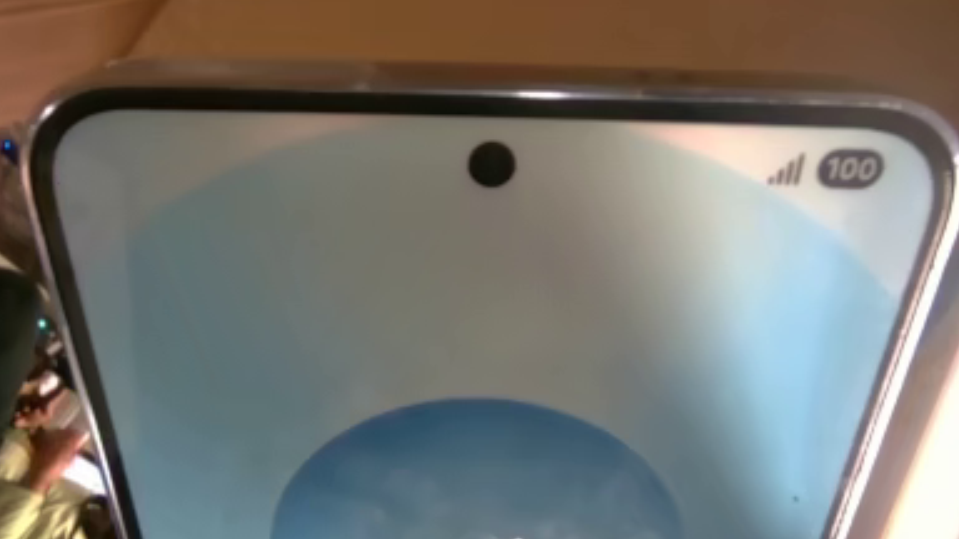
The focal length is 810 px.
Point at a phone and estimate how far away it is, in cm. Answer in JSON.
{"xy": [495, 310], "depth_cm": 6.6}
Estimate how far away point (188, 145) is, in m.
0.060
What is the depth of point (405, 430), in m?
0.071
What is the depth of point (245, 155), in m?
0.060
